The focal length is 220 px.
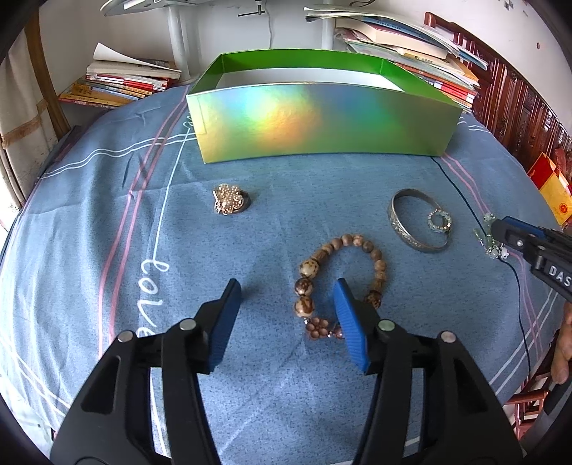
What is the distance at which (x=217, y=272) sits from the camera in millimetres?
134

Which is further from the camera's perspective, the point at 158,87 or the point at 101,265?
the point at 158,87

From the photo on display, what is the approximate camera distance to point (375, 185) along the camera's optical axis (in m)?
0.180

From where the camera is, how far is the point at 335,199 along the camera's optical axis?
0.169m

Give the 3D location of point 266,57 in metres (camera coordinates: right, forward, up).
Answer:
(-0.030, 0.263, 0.260)

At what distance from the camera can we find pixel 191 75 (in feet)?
1.349

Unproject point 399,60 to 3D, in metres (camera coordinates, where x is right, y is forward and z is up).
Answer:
(0.200, 0.266, 0.294)

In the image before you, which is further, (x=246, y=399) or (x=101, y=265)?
(x=101, y=265)

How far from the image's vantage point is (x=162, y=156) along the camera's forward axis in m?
0.209

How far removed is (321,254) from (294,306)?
0.124ft

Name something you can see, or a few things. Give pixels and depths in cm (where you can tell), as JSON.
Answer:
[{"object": "blue striped cloth", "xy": [107, 221], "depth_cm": 15.5}, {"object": "small ring", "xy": [439, 221]}, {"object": "gold cluster brooch", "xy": [228, 199], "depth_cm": 15.2}, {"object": "open green box", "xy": [321, 121], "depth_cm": 17.1}, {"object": "wooden bead bracelet", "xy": [339, 272]}, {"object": "silver bangle", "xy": [416, 220]}]

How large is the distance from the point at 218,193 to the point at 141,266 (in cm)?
8.0

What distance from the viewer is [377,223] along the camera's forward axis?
0.513 ft

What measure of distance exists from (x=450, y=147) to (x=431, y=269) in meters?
0.203

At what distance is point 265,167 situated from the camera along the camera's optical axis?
192 mm

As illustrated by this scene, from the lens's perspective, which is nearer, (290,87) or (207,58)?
(290,87)

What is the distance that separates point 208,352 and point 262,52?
14.28 inches

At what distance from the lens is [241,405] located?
86 millimetres
